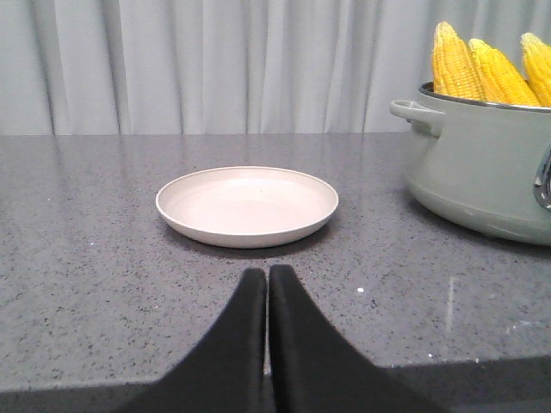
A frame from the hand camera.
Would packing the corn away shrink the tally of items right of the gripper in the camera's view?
yes
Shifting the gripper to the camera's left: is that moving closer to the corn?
no
